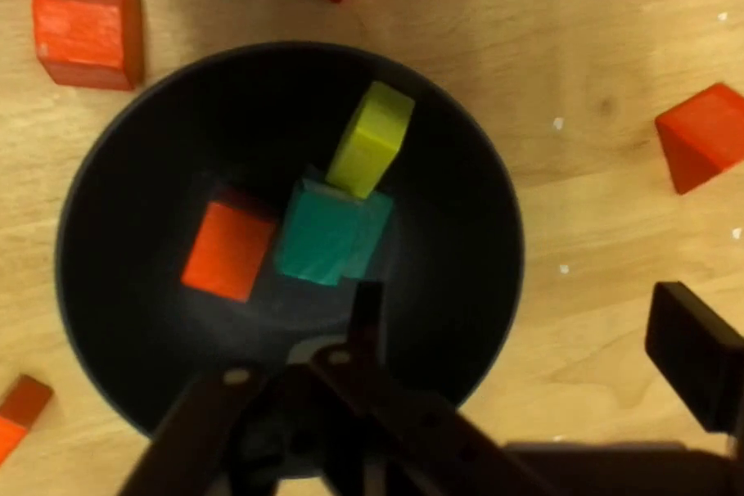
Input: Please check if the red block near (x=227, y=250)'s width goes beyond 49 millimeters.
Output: No
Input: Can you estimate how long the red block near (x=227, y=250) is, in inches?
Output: 1.6 inches
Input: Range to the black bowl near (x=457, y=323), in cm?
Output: 27.2 centimeters
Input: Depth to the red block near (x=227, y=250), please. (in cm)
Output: 23.7 centimeters
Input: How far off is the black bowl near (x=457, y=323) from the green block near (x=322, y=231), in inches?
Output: 3.3 inches
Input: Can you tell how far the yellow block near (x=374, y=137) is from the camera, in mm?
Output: 216 millimeters
